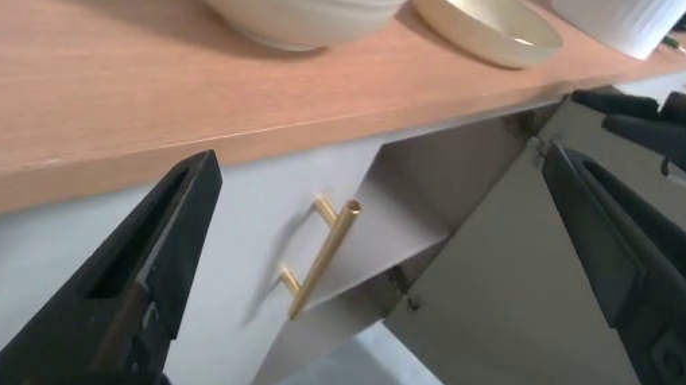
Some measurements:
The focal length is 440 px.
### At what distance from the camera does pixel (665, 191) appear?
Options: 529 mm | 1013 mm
529 mm

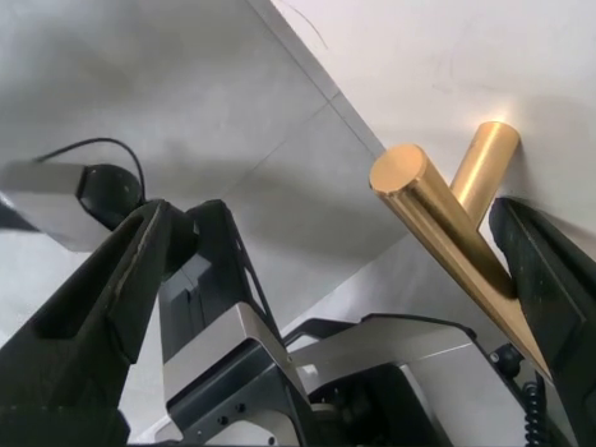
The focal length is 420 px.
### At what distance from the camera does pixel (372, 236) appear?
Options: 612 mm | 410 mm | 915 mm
915 mm

